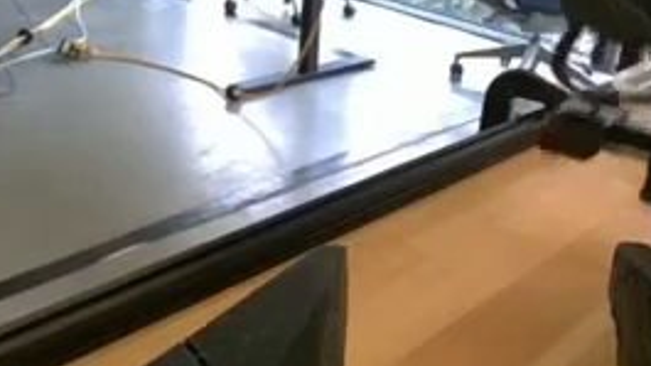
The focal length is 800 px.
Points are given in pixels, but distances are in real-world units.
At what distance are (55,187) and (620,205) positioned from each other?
2.02 metres

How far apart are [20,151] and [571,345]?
7.756ft

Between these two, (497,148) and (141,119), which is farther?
(141,119)

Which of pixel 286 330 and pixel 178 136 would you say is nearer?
pixel 286 330

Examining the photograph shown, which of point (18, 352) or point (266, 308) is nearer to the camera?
point (266, 308)

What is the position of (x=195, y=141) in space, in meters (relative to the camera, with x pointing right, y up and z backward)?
(-0.422, 0.140, -2.685)

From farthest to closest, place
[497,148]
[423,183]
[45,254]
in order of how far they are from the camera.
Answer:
[45,254] > [497,148] > [423,183]

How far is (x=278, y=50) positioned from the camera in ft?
11.80

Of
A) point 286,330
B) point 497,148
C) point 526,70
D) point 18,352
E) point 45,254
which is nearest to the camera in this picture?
point 286,330

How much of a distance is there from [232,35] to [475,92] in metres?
1.18

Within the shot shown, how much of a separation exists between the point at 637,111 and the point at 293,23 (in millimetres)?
3631

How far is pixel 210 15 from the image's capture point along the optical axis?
398.6 centimetres

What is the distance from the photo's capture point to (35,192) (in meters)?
2.29

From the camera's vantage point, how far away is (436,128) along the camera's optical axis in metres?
2.95

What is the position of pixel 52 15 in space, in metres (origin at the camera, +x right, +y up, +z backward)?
(-1.233, 0.766, -3.740)

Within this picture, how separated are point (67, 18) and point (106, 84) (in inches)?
33.47

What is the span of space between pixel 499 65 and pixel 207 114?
55.86 inches

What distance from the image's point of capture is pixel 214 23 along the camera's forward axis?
3.87 metres

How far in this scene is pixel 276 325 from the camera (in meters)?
0.08

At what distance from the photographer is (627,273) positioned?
0.10m

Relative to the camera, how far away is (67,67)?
3.20m

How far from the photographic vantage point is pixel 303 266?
0.323 ft

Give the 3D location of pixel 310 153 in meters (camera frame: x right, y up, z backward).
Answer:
(-0.043, 0.100, -2.687)
